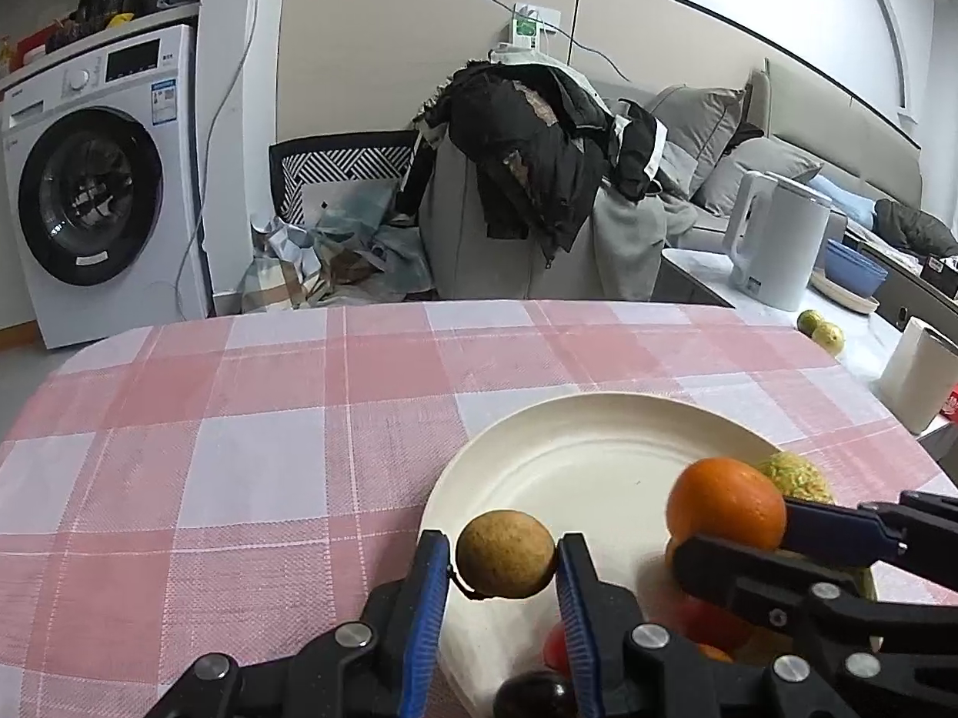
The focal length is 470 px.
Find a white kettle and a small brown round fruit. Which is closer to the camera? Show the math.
White kettle: pixel (785, 240), depth ≈ 78.3 cm
Small brown round fruit: pixel (505, 554), depth ≈ 13.6 cm
Comparison: 13.6 < 78.3
Answer: small brown round fruit
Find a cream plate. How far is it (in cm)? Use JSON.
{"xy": [592, 432], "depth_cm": 27.8}
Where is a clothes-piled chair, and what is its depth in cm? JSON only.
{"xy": [539, 171], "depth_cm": 105.0}
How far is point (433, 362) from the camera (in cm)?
34.4
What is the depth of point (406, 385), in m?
0.318
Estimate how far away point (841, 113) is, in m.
1.928
